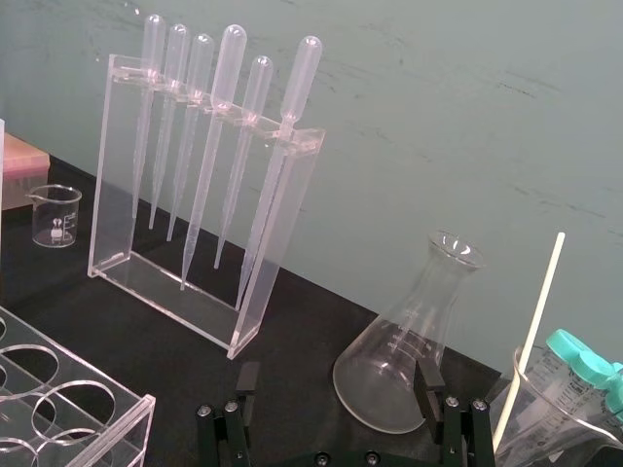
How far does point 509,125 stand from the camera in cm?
55.6

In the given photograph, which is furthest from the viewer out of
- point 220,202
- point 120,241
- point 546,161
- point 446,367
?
point 220,202

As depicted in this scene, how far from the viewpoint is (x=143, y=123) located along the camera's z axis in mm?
298

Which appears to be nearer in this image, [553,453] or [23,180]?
[553,453]

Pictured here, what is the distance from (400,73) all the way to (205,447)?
1.914 ft

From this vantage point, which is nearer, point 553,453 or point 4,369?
point 4,369

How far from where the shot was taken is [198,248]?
0.435 metres

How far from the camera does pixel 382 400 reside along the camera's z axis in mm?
282

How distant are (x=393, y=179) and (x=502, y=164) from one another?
0.165m

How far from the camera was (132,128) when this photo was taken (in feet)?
0.986

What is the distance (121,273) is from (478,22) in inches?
21.97

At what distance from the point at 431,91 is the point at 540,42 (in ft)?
0.495

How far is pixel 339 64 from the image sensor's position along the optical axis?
24.18 inches

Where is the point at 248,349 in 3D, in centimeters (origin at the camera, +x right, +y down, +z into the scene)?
(-5.6, 9.3, 32.2)

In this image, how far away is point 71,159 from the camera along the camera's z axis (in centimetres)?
87.6

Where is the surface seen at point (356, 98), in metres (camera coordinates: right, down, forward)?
(0.067, -0.229, 0.621)

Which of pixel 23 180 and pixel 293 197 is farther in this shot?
pixel 23 180

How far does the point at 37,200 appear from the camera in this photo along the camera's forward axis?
1.111 feet

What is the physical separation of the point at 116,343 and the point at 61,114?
0.783 meters

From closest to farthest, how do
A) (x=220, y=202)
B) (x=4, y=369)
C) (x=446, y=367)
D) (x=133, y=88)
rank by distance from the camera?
(x=4, y=369), (x=133, y=88), (x=446, y=367), (x=220, y=202)

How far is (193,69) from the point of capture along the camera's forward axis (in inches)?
10.08

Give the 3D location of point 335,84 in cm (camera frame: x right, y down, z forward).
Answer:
(3.3, -25.5, 62.6)

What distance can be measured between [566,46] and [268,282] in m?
0.514
